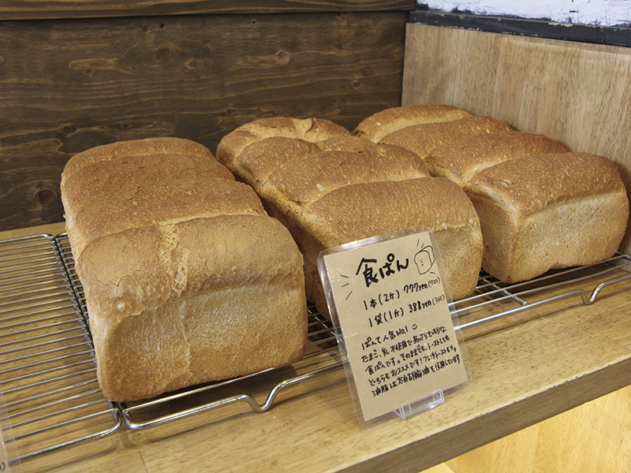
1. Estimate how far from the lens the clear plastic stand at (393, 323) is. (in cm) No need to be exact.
Close to 48 centimetres.
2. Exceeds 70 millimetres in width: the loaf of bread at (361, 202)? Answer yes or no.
yes
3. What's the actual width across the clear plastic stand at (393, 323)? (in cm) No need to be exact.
Looks like 7 centimetres.
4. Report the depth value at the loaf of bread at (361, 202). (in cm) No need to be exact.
Its depth is about 54 centimetres.
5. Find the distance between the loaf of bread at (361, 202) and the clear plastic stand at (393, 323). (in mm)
roughly 99 millimetres
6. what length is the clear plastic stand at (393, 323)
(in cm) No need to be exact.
It comes to about 11 centimetres.
